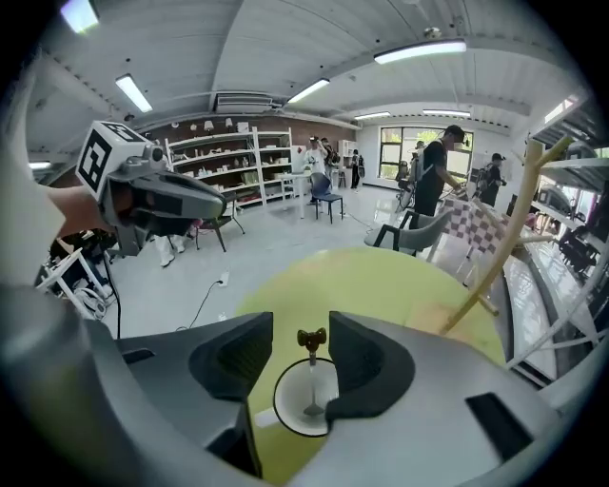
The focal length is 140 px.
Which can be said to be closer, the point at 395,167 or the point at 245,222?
the point at 245,222

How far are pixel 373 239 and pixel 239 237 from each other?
1973mm

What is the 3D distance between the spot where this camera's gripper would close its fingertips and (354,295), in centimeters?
25.3

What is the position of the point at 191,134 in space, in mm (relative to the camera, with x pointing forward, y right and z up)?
(2496, -2723, 2610)

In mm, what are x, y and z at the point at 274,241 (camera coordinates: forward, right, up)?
(2061, -419, 4)

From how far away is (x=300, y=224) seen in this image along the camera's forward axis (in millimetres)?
2521

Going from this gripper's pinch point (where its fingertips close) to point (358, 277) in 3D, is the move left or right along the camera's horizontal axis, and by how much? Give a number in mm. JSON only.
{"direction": "right", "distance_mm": 151}

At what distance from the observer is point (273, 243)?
1.992 m

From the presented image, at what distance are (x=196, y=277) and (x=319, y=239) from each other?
1662 mm

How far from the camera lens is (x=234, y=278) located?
4.724 feet

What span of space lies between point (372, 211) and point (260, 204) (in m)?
2.801

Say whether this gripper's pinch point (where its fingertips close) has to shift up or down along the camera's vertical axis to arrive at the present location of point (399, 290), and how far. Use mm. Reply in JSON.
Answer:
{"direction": "down", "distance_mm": 67}

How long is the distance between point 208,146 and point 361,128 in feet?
18.042

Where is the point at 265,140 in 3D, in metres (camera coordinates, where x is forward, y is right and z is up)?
(3.543, -1.064, 2.879)

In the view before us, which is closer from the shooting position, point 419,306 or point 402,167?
point 419,306

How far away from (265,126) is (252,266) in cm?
402.9

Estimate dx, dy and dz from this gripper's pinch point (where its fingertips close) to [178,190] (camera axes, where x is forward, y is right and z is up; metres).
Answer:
(0.017, -0.130, 0.109)

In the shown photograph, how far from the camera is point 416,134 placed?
11.611ft

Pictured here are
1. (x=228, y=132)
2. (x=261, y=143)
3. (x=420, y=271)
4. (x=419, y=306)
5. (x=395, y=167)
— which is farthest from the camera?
(x=395, y=167)

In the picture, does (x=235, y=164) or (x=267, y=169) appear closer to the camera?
(x=235, y=164)

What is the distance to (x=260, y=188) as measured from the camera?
146.58 inches

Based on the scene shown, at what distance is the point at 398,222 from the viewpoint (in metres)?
2.440

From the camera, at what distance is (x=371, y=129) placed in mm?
4537

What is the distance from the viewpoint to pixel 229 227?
2566 millimetres

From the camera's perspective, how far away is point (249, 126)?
3.208 metres

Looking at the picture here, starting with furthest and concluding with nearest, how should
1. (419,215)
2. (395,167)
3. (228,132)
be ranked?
1. (395,167)
2. (228,132)
3. (419,215)

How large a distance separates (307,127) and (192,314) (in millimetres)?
5440
